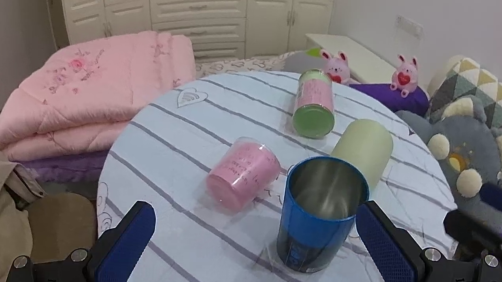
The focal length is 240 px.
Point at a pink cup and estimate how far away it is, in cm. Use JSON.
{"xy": [249, 166], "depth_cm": 26.0}
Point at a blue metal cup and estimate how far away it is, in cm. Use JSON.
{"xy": [326, 191], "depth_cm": 19.8}
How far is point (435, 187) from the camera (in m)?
0.299
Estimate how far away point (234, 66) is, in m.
1.576
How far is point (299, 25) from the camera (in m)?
1.979
